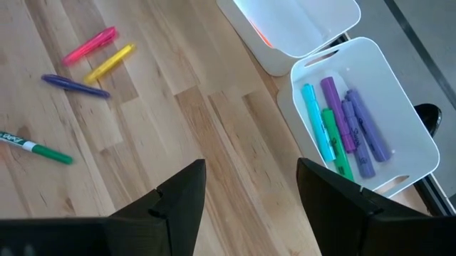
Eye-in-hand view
If the green marker at (10, 139) and the blue marker at (323, 143) traded places, would the green marker at (10, 139) then be on the right or left of the blue marker at (323, 143) in the photo?
=> right
Would a person facing the camera see the yellow marker at (115, 60) to the right of the blue marker at (323, 143)?
=> yes
Would nudging the green marker at (10, 139) leftward in the camera's view give it more room from the yellow marker at (115, 60)?
=> yes
Sweeping a ruler's edge top-to-bottom across the picture, which object does it meet first, the green marker at (10, 139) or the yellow marker at (115, 60)?
=> the yellow marker
If the photo were a map with north at the top, would the yellow marker at (115, 60) be south of the green marker at (10, 139)?
=> no
